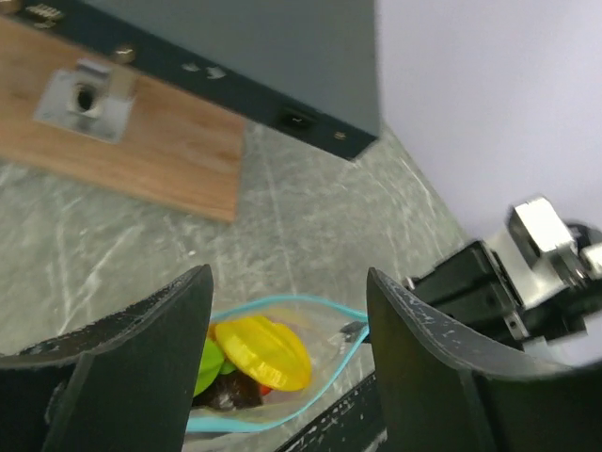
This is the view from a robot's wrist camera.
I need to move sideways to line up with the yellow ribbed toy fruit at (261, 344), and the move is 3.2 cm left.
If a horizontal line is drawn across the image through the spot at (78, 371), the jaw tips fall above it.
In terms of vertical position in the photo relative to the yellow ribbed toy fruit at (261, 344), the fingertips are further up.
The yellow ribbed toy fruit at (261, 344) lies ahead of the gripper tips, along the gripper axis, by 6.0 cm.
